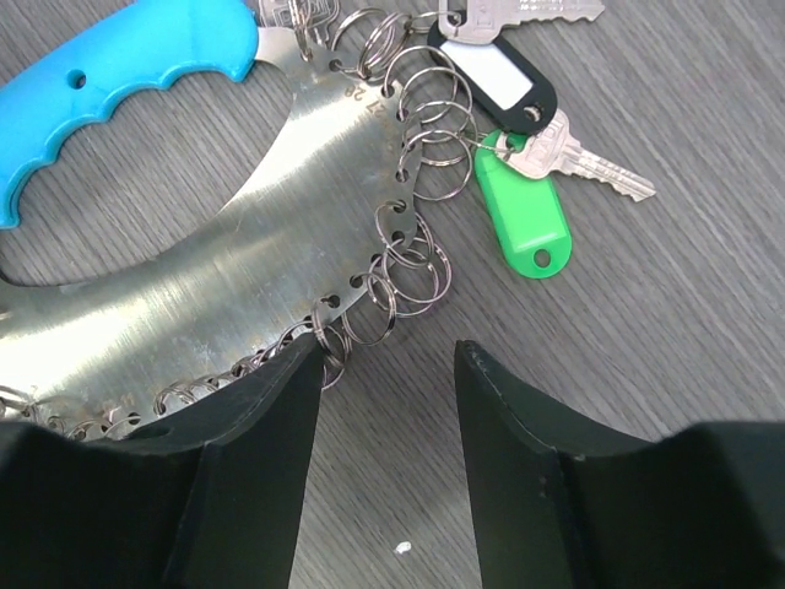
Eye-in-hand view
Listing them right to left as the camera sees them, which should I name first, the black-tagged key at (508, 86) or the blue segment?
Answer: The black-tagged key.
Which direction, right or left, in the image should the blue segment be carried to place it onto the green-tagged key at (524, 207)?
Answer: Right.
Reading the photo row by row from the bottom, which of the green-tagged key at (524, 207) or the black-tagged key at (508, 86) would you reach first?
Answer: The green-tagged key.
